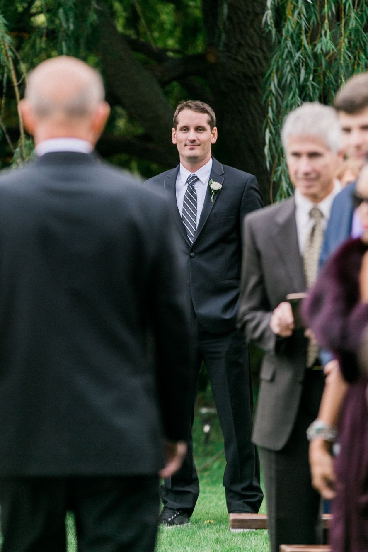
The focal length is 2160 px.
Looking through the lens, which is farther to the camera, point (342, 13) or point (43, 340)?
point (342, 13)

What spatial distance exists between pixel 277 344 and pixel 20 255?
1.89 m

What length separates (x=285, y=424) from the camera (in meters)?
6.74

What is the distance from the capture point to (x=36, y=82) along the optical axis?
17.2ft

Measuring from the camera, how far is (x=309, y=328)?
592cm

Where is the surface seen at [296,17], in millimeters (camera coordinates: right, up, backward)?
(632, 1447, -12043)

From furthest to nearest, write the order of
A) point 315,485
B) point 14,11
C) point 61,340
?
1. point 14,11
2. point 315,485
3. point 61,340

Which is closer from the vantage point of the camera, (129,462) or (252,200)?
(129,462)

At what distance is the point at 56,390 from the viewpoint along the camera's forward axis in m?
5.04

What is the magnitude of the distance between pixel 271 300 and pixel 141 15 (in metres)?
10.9

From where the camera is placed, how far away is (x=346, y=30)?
11944 mm

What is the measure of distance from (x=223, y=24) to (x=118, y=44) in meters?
0.94

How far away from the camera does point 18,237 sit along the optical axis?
504 cm

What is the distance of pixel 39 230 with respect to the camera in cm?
502

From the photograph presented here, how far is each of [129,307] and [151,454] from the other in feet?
1.18

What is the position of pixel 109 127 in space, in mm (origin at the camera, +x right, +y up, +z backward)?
(-681, 1350, -19594)

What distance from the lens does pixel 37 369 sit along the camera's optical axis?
505 cm

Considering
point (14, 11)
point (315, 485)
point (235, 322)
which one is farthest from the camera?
point (14, 11)

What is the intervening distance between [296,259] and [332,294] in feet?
4.59

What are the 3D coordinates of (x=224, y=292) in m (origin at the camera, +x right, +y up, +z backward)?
(0.21, -0.09, -11.30)

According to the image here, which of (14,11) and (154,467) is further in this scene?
(14,11)

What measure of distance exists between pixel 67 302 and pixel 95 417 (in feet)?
0.91

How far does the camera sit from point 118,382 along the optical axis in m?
5.11
